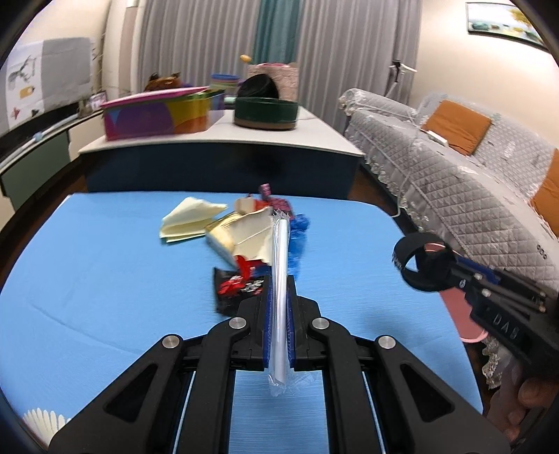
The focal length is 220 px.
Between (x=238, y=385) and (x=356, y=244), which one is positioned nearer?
(x=238, y=385)

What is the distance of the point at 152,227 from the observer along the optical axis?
0.29m

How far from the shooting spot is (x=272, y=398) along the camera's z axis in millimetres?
141

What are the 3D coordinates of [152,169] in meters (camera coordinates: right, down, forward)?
(-0.236, -0.107, 0.339)

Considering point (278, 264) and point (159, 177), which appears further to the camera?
point (159, 177)

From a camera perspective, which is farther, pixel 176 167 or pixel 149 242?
pixel 176 167

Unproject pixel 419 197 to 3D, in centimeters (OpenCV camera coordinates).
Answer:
(61.4, -13.3, 79.5)

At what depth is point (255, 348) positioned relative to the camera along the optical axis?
0.220 ft

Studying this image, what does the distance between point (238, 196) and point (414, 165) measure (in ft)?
2.82

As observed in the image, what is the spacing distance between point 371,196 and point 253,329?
4.060 feet

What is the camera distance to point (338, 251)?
296 millimetres

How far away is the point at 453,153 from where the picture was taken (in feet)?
2.63

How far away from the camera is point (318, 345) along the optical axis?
0.228 feet

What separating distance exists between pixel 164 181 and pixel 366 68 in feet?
7.62

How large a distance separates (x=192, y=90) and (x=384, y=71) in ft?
7.70

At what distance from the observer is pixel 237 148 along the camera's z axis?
336 millimetres

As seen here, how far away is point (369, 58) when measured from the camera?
1.57 meters
